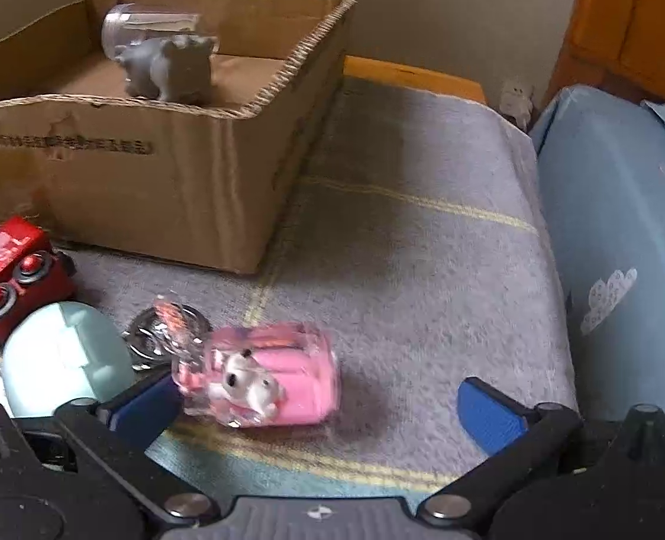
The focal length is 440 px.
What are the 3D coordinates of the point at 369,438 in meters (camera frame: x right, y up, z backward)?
(0.013, -0.058, -0.144)

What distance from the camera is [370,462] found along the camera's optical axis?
13.8 centimetres

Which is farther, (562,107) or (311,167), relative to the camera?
(562,107)

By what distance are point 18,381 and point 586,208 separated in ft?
2.49

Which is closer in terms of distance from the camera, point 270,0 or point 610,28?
point 270,0

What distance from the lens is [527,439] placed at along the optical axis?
0.249 feet

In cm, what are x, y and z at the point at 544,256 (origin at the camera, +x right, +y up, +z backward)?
(11.7, 0.8, -22.3)

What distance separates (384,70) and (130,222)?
0.969ft

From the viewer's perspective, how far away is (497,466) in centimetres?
6.7

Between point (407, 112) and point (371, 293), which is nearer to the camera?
point (371, 293)

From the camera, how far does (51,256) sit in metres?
0.15

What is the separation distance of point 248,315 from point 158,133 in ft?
0.26

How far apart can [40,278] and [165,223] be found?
5.6cm

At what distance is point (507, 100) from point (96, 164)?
1.14 meters

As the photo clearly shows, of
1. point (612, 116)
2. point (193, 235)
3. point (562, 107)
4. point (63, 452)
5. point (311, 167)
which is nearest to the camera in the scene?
point (63, 452)

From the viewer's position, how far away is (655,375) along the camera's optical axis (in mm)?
387

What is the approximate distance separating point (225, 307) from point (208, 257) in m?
0.02

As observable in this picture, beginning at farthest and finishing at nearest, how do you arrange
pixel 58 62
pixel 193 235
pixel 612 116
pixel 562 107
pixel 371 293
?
1. pixel 562 107
2. pixel 612 116
3. pixel 58 62
4. pixel 371 293
5. pixel 193 235

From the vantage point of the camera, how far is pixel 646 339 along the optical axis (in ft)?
1.38

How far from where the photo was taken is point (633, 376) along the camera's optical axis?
42.4cm

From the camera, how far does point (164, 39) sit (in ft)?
0.80

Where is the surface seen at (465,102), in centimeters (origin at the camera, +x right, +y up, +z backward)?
(11.3, 14.1, -34.1)

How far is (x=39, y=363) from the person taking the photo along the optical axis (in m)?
0.12
